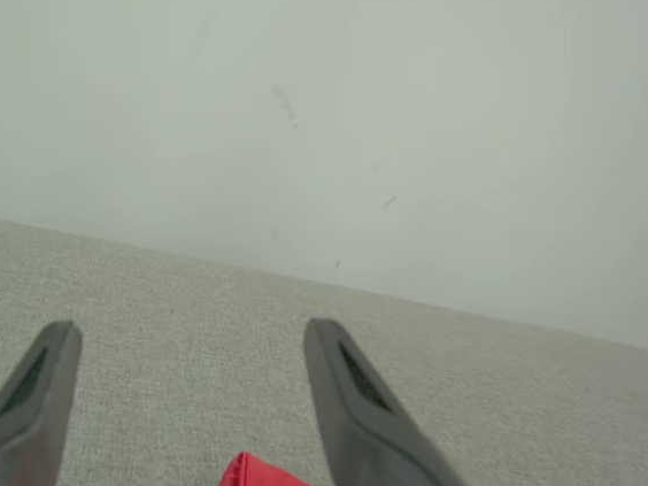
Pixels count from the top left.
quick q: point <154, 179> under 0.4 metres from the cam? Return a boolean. false
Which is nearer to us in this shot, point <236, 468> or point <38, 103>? point <236, 468>
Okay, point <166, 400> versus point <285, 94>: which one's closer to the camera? point <166, 400>
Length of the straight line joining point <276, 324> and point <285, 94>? 0.352 metres
